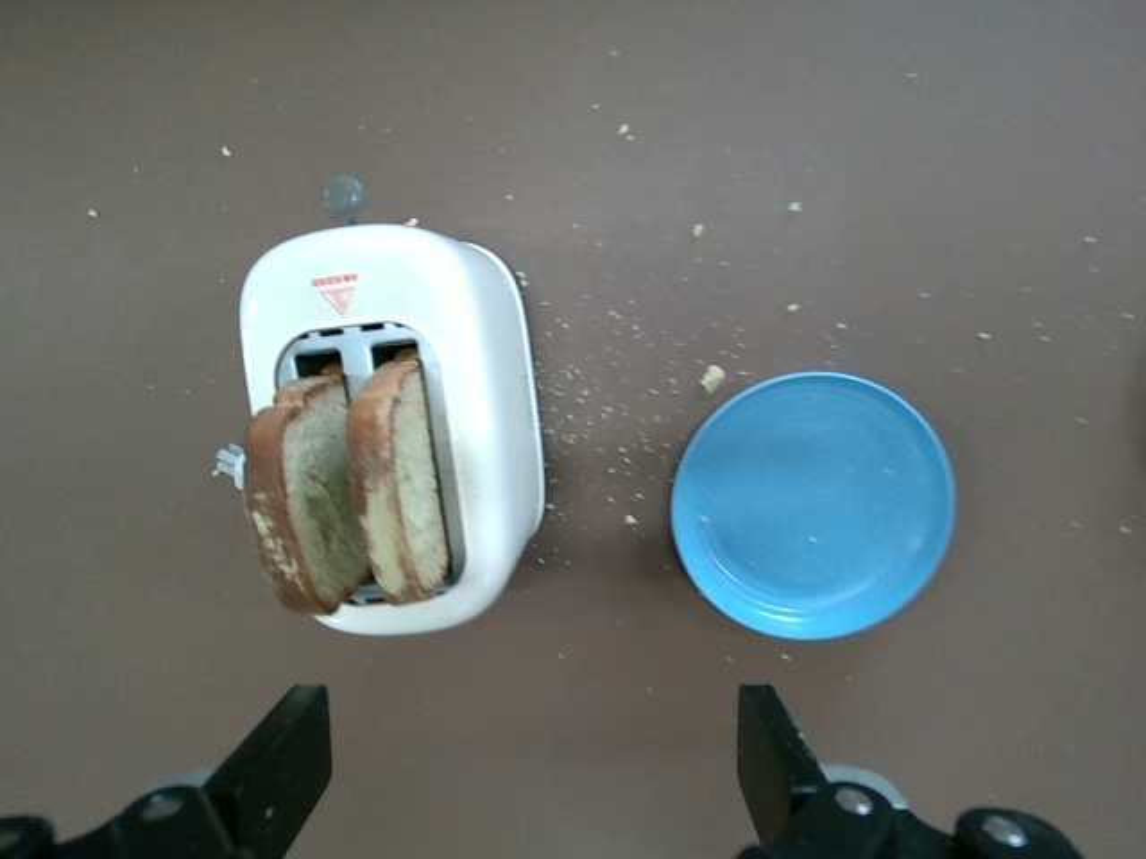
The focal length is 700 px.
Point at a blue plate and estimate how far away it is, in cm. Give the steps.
Pixel: (813, 493)
Endpoints: (672, 505), (955, 505)
Span in pixels = 955 − 672 = 283 px
True span ≈ 19.9 cm
Distance from the camera = focal length × true span ÷ span in pixels = 700 × 19.9 ÷ 283 = 49.2 cm
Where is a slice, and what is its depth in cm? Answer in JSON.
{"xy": [387, 430], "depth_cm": 28.7}
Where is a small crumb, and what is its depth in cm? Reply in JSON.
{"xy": [713, 376], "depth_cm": 50.4}
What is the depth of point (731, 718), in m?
0.553
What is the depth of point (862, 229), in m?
0.481
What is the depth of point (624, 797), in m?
0.572
